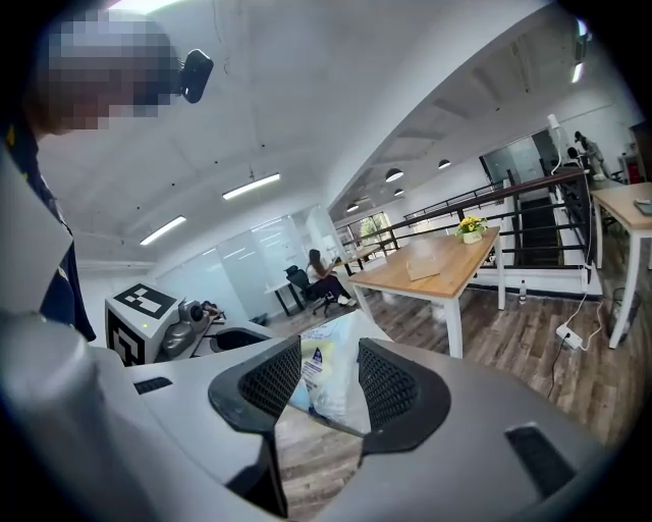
- Which sits closer to the camera, pixel 247,179 or pixel 293,378, in this frame?
- pixel 293,378
- Locate any container and estimate the distance from the camera (m).
- 424,267, 0.72 m
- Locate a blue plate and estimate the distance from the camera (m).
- not found
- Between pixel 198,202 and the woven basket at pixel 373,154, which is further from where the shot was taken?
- not in this picture
